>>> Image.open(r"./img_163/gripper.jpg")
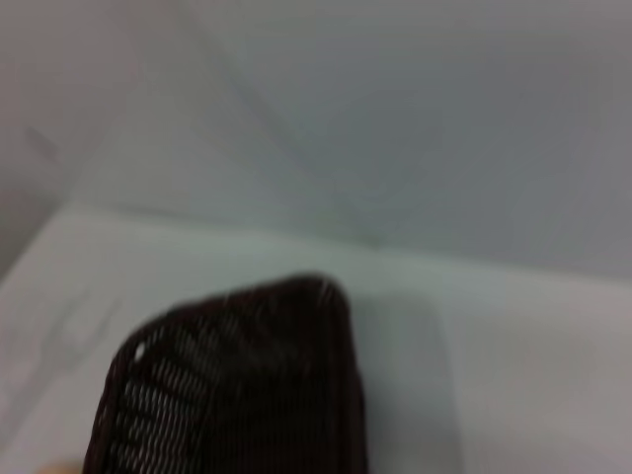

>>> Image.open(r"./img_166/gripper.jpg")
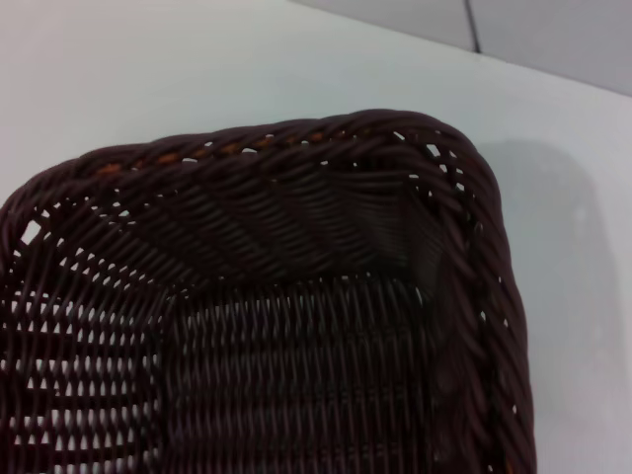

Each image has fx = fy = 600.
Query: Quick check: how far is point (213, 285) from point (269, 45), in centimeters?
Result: It's about 15.3 cm.
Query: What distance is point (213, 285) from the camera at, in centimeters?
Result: Somewhere near 32.3 cm.
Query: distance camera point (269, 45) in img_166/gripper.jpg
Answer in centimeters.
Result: 36.9 cm.
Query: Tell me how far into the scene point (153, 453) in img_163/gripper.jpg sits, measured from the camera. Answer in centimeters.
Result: Depth: 49.8 cm.
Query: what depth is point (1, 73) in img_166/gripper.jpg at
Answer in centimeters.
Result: Around 44.6 cm.
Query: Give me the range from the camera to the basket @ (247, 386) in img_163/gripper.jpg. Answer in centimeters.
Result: The depth is 55.8 cm.
